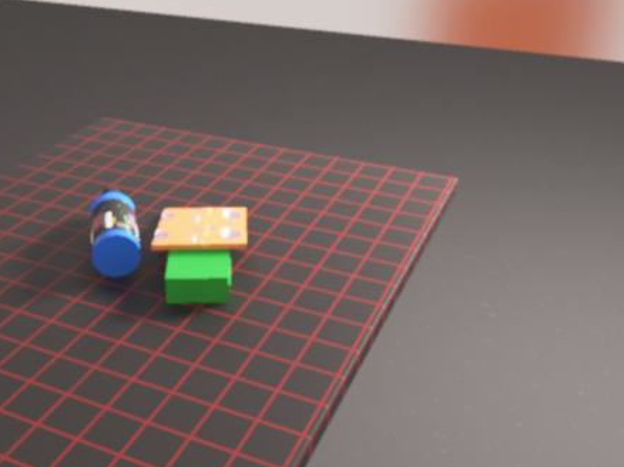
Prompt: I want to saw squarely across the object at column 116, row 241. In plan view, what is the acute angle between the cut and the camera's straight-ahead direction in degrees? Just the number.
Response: 75

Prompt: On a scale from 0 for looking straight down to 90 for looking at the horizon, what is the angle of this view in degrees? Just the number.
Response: 61

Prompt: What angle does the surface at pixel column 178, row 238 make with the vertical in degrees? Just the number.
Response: 79

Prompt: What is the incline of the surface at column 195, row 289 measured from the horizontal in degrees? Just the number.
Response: 90

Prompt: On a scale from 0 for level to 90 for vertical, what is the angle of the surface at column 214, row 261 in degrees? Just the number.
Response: 0

